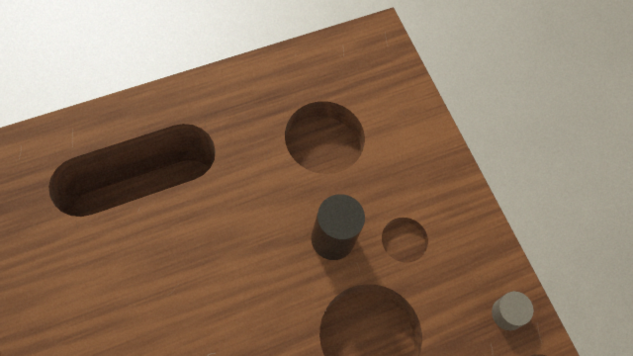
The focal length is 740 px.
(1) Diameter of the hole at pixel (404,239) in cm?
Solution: Roughly 2 cm
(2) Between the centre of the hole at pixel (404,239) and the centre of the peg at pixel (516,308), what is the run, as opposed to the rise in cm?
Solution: Roughly 5 cm
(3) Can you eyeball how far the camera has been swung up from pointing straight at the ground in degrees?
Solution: Roughly 23°
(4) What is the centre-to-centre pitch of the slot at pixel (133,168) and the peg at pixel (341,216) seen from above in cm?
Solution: Roughly 8 cm
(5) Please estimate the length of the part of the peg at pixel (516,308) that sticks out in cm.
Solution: Roughly 1 cm
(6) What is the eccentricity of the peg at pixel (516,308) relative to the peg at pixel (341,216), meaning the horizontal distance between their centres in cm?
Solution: Roughly 7 cm
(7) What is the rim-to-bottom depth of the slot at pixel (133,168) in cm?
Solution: Roughly 4 cm
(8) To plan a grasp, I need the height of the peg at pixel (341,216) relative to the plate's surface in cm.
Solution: Roughly 3 cm
